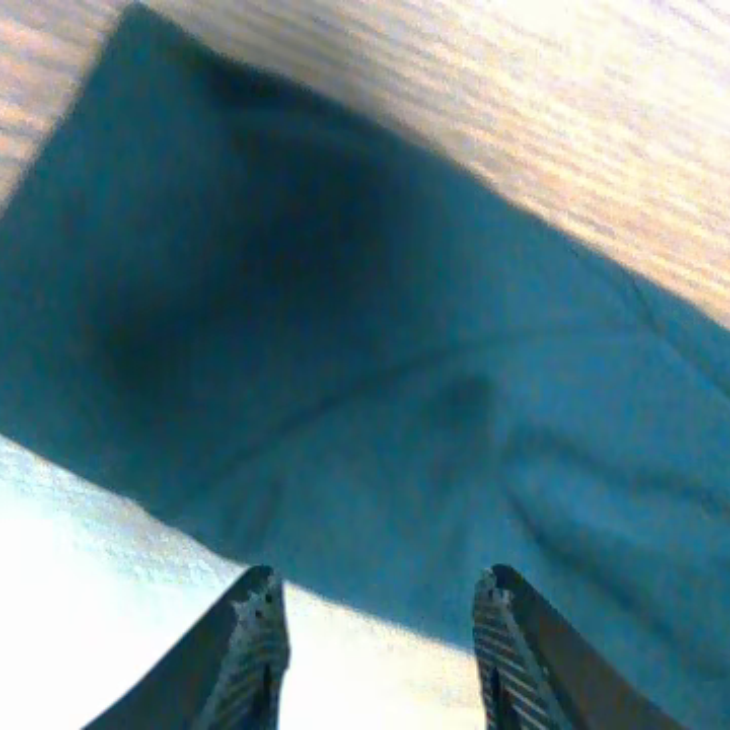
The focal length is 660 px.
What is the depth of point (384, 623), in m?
0.200
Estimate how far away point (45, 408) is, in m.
0.173
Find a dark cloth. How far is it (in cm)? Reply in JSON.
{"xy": [266, 323], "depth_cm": 19.5}
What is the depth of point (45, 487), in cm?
17.2
